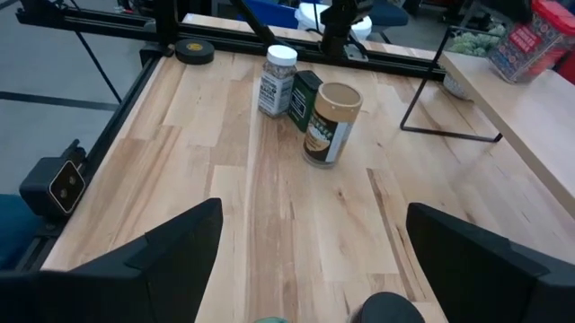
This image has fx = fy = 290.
* **estimated width of the tan cylinder (centimeters):** 5.4
* **the white-lidded jar aperture needed (centimeters):** 4.9
* **the white-lidded jar longest visible dimension (centimeters):** 11.1
* **object length the tan cylinder (centimeters):** 11.7
* **the tan cylinder camera distance (centimeters):** 37.5
* **the white-lidded jar depth (centimeters):** 44.6
